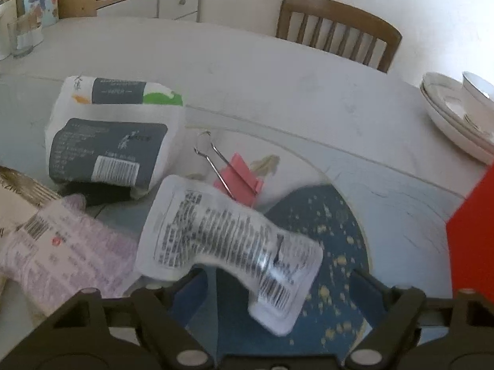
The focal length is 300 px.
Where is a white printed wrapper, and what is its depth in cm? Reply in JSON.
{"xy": [195, 224], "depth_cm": 16.4}
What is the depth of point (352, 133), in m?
0.31
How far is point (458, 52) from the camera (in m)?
0.88
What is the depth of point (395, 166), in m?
0.29
